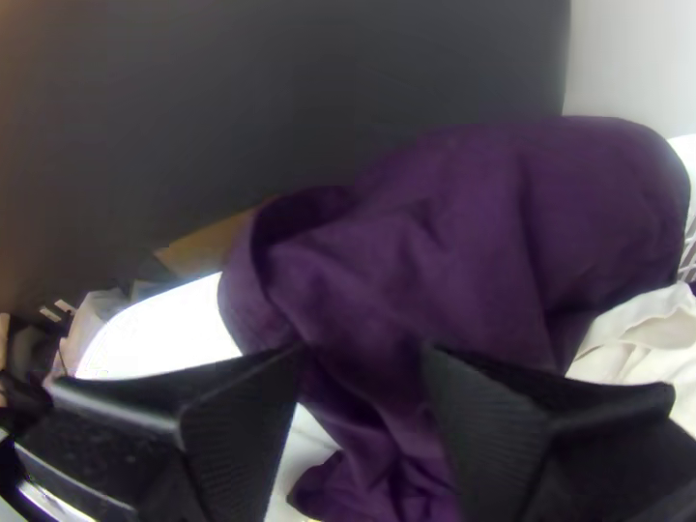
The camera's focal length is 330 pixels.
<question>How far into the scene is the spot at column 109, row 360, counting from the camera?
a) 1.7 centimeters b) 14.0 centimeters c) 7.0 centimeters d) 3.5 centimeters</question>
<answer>b</answer>
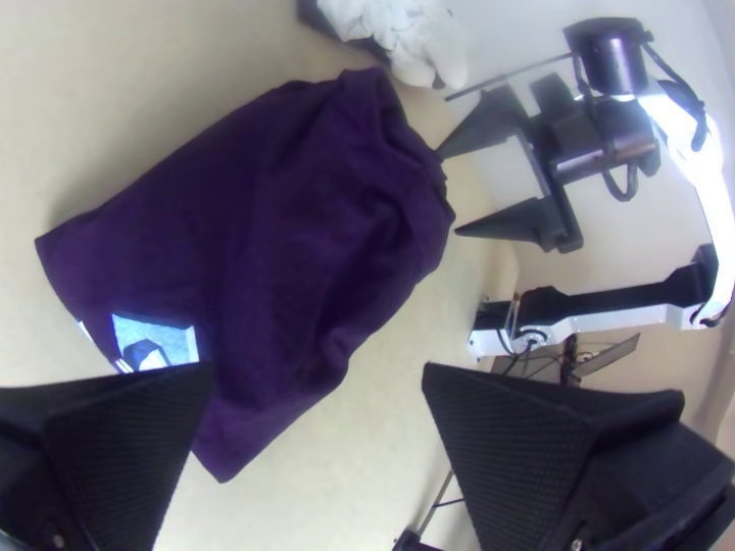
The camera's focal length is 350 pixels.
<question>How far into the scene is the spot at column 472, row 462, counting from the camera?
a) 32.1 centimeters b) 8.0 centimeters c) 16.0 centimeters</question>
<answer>b</answer>
